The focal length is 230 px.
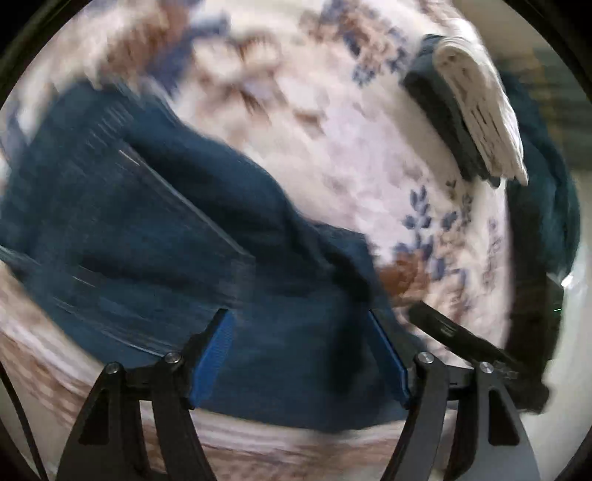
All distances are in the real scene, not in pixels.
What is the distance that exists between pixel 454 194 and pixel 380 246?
0.19 m

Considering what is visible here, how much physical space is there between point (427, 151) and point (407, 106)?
2.54 inches

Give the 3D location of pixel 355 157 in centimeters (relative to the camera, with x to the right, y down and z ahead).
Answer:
(5.2, -8.3, 18.5)

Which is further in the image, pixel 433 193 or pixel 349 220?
pixel 433 193

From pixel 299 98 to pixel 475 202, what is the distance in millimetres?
375

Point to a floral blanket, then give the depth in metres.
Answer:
(333, 122), 0.171 metres

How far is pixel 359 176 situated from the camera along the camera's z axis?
190 mm

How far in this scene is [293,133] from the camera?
0.16 metres

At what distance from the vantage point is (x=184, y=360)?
0.07m

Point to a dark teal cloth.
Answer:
(536, 192)

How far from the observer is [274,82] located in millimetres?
144

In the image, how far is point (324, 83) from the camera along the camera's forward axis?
16.2 centimetres

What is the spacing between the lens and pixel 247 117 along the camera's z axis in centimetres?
14.1

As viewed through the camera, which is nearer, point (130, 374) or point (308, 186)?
point (130, 374)

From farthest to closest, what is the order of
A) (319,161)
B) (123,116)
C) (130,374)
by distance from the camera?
(319,161) → (123,116) → (130,374)

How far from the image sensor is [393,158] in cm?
20.7

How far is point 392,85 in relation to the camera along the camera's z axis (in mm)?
198

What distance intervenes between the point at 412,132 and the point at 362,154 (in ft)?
0.33

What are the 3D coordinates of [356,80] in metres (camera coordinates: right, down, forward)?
(0.060, -0.172, 0.176)
